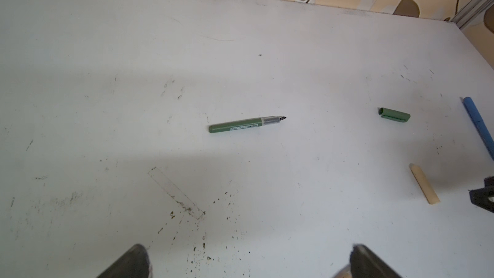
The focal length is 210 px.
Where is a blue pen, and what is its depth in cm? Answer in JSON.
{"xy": [471, 108], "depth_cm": 43.2}
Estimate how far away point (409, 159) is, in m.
0.348
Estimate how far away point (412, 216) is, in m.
0.301
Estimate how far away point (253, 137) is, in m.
0.308
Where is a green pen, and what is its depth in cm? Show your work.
Position in the image: (229, 126)
Opposite edges: (208, 129), (285, 118)
Size in pixels = sqrt((285 - 208)^2 + (129 - 118)^2) = 78 px
Real size ≈ 12.1 cm
Depth = focal length * real size / size in pixels = 210 * 12.1 / 78 = 32.6 cm
